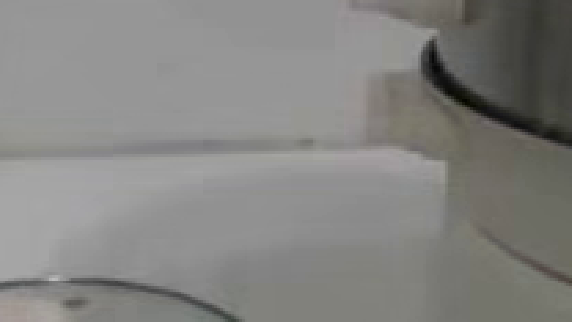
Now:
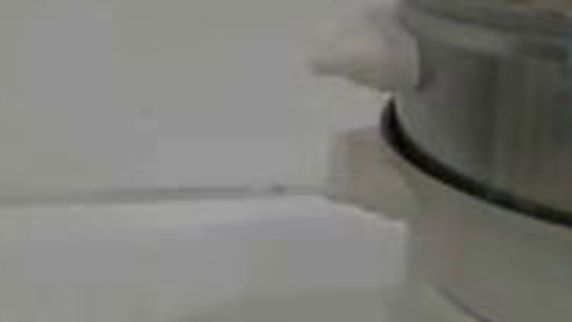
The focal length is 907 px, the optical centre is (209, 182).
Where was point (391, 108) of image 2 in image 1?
[432, 47]
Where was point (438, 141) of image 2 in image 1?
[483, 76]
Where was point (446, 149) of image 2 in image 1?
[492, 84]
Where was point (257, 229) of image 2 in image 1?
[287, 181]
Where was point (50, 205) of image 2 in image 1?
[78, 157]
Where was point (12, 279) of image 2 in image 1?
[41, 228]
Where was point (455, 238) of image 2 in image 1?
[498, 175]
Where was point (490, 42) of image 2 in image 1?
out of view
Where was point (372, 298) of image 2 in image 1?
[405, 248]
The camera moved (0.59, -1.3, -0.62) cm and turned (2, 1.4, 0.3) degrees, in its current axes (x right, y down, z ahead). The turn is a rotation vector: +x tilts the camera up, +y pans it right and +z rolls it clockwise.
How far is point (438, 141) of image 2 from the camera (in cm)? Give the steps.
Match in image 1: (483, 76)
Lens distortion: small
With the camera's turn undone = (483, 76) rotated by (-2, -1.4, -0.3) degrees = (458, 107)
Parallax in y = 107 - 141 = -34 px
Pixels from centre = 107 - 182 = -75 px
Depth = (focal length * move down - pixels from centre * move ahead) / parallax = (907 * (-1.3) - (-75) * (-0.62)) / (-34) = (-1179.1 - 46.5) / (-34) = -1225.6 / (-34) = 36.0 cm
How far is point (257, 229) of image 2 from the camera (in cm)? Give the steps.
Match in image 1: (287, 181)
Lens distortion: small
With the camera's turn undone = (287, 181) rotated by (-2, -1.4, -0.3) degrees = (265, 212)
Parallax in y = 212 - 229 = -17 px
Pixels from centre = 212 - 182 = 30 px
Depth = (focal length * move down - pixels from centre * move ahead) / parallax = (907 * (-1.3) - 30 * (-0.62)) / (-17) = (-1179.1 - (-18.6)) / (-17) = -1160.5 / (-17) = 68.3 cm
